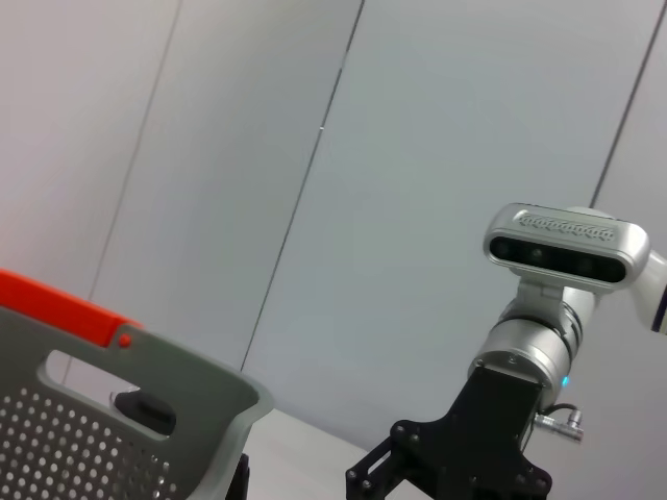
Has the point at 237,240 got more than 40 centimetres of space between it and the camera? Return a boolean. true
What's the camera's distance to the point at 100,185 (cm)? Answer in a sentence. The z-distance from the camera to the point at 100,185 is 56.3 centimetres.
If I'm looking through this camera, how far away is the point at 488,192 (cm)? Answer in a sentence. The estimated depth of the point at 488,192 from the camera is 86.6 centimetres.
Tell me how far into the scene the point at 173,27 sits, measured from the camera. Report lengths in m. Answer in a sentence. The camera is separated from the point at 173,27 by 0.593 metres.
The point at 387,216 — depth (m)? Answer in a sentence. In camera coordinates, the point at 387,216 has a depth of 0.904 metres.
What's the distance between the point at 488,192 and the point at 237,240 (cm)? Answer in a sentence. Measured point to point, the point at 488,192 and the point at 237,240 are 34.5 centimetres apart.
